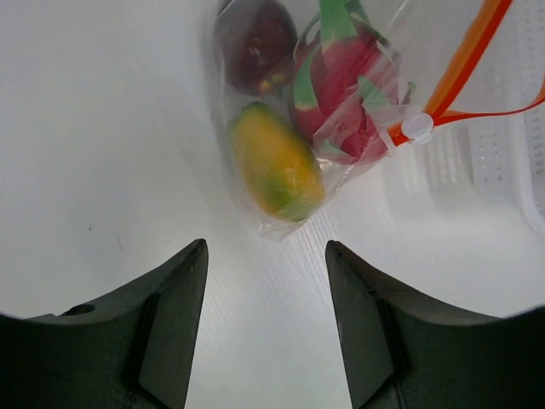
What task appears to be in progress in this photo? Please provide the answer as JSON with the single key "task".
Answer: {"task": "The open gripper appears to be approaching a bag in order to pick it up."}
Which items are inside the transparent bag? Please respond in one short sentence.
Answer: A yellow-green fruit, a pink fruit with green scales and a dark purple fruit are inside the transparent bag.
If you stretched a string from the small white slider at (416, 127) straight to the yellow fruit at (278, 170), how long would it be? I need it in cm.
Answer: Estimated: 11.5 centimeters.
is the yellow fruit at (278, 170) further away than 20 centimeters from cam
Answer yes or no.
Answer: yes
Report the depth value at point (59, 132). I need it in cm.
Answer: Close to 31.3 centimeters.
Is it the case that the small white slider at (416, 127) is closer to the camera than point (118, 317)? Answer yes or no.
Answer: no
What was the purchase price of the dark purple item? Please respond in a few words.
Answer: The photo cannot show its price.
